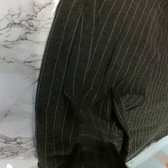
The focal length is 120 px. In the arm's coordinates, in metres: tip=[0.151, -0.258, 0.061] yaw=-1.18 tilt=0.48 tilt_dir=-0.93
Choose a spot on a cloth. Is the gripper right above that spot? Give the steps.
Cloth: pixel (119, 70)
Where the gripper would land: (77, 123)
Gap right in the image ≈ 0.059 m
Gap up in the image ≈ 0.055 m
Image right, in the arm's axes = (cos(yaw), sin(yaw)) = (cos(-1.18), sin(-1.18)) = (0.381, -0.925)
Image up, in the arm's axes = (-sin(yaw), cos(yaw)) = (0.925, 0.381)
Move = gap right × image right + gap up × image up = 0.059 × (0.381, -0.925) + 0.055 × (0.925, 0.381) = (0.073, -0.034) m
Target = tip + move = (0.151, -0.258) + (0.073, -0.034) = (0.224, -0.292) m
Length of the move = √(0.073² + (-0.034)²) = 0.081 m
Lined up (within 0.02 m)? 0.081 ≥ 0.02, so no
